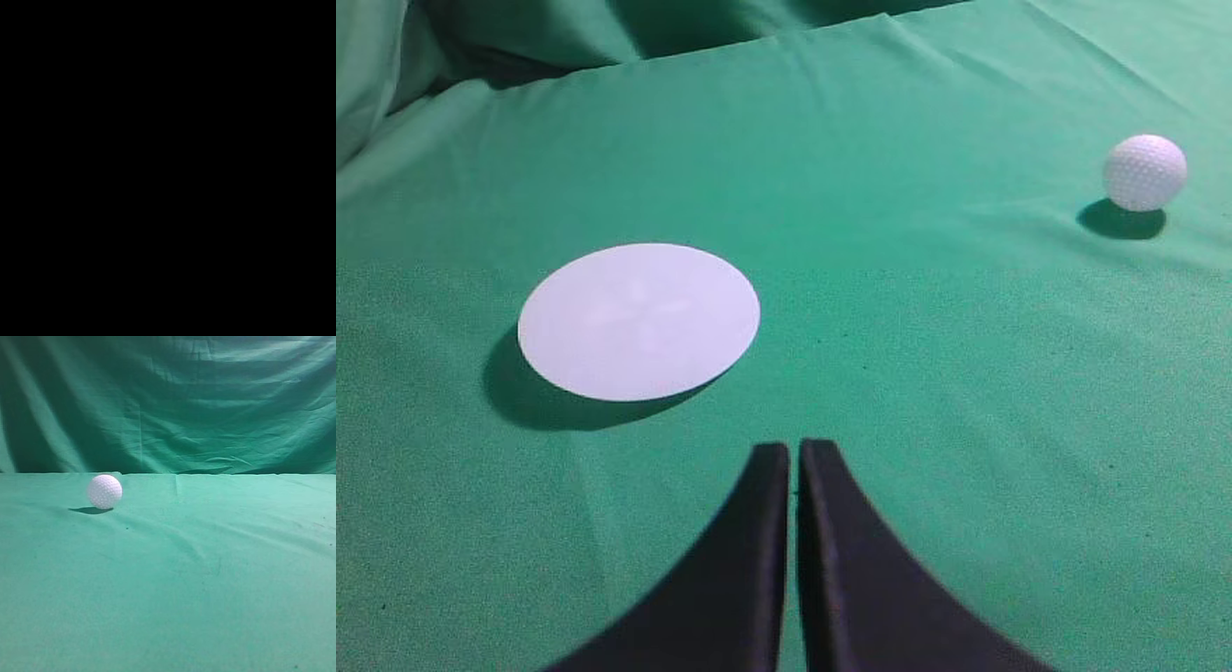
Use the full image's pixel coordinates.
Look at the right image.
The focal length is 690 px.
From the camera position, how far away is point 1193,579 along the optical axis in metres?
0.22

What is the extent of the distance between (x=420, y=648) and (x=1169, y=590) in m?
0.25

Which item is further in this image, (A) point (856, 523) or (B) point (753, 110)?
(B) point (753, 110)

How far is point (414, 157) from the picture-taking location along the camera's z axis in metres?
0.55

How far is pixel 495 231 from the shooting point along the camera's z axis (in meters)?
0.45

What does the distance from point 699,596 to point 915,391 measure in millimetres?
236

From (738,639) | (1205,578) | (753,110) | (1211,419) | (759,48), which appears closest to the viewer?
(738,639)

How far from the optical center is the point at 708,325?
1.124ft

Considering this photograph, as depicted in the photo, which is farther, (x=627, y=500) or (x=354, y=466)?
(x=354, y=466)

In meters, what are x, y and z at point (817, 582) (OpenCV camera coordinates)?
(0.004, 0.031, 0.079)

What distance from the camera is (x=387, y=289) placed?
409mm

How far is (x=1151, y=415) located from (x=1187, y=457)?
22 millimetres

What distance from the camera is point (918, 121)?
1.626 feet

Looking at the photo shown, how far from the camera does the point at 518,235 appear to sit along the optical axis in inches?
17.38

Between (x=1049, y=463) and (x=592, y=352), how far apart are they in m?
0.21

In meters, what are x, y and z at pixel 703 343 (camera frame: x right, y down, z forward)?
(-0.039, 0.015, 0.333)

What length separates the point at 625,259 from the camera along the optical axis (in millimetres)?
383
